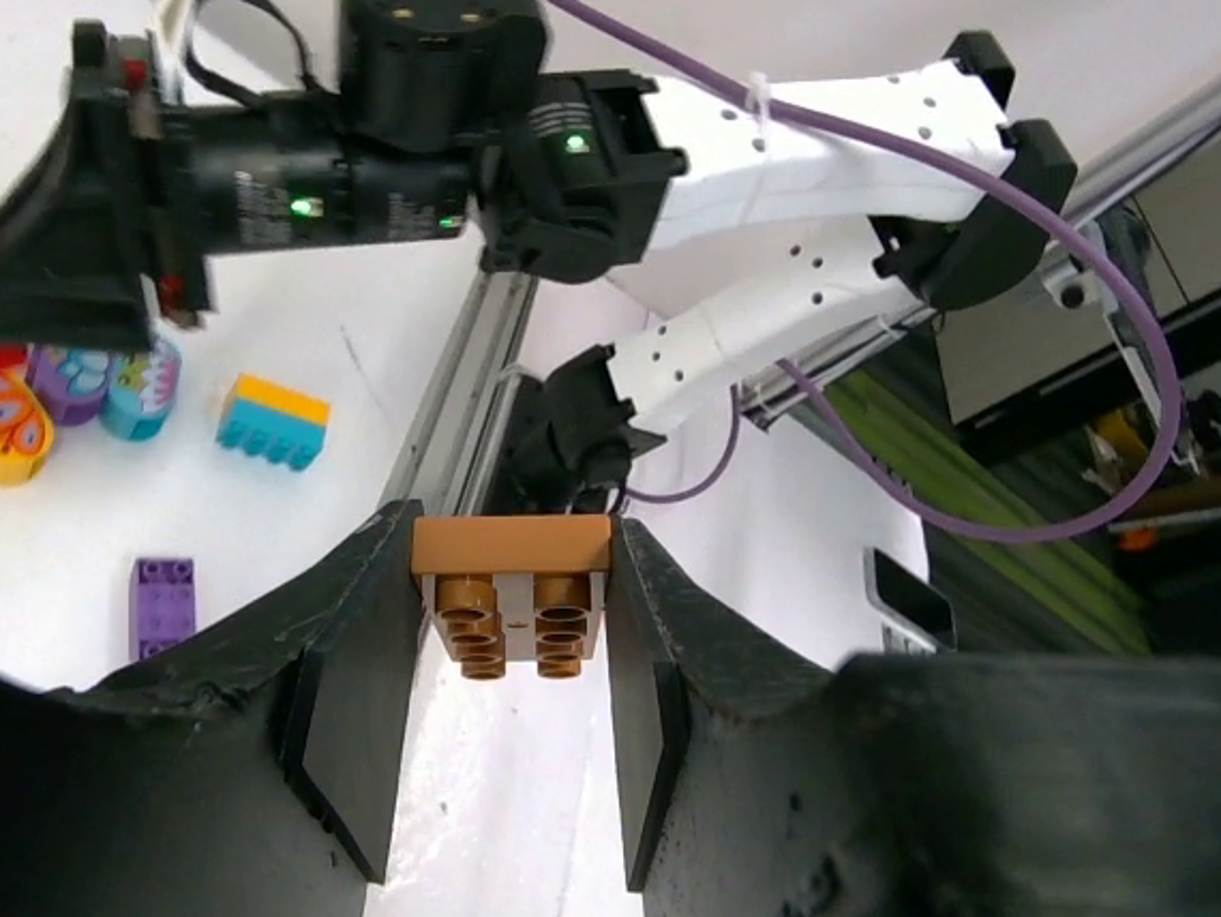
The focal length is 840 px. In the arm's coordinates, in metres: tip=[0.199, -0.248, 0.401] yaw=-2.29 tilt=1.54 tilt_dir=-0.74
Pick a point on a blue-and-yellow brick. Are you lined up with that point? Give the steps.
Blue-and-yellow brick: at (273, 423)
Where the gripper would land if lowered straight down: (87, 865)
Error right in the image ≈ 0.024 m
Error up in the image ≈ 0.261 m
Image right, in the arm's axes = (cos(yaw), sin(yaw)) = (cos(-2.29), sin(-2.29)) = (-0.659, -0.752)
Image up, in the arm's axes = (-sin(yaw), cos(yaw)) = (0.752, -0.659)
Move = error right * image right + error up * image up = 0.024 * (-0.659, -0.752) + 0.261 * (0.752, -0.659) = (0.180, -0.190) m
Target = tip + move = (0.199, -0.248) + (0.180, -0.190) = (0.379, -0.438) m
Distance to move = sqrt(0.180^2 + (-0.190)^2) = 0.262 m
Lined up (within 0.02 m)? 0.262 >= 0.02, so no
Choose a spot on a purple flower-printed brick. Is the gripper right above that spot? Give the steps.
Purple flower-printed brick: at (67, 380)
Where the gripper would land if lowered straight down: (87, 865)
Error right in the image ≈ -0.094 m
Error up in the image ≈ 0.238 m
Image right, in the arm's axes = (cos(yaw), sin(yaw)) = (cos(-2.29), sin(-2.29)) = (-0.659, -0.752)
Image up, in the arm's axes = (-sin(yaw), cos(yaw)) = (0.752, -0.659)
Move = error right * image right + error up * image up = -0.094 * (-0.659, -0.752) + 0.238 * (0.752, -0.659) = (0.241, -0.086) m
Target = tip + move = (0.199, -0.248) + (0.241, -0.086) = (0.440, -0.334) m
Distance to move = sqrt(0.241^2 + (-0.086)^2) = 0.256 m
Lined up (within 0.02 m)? 0.256 >= 0.02, so no
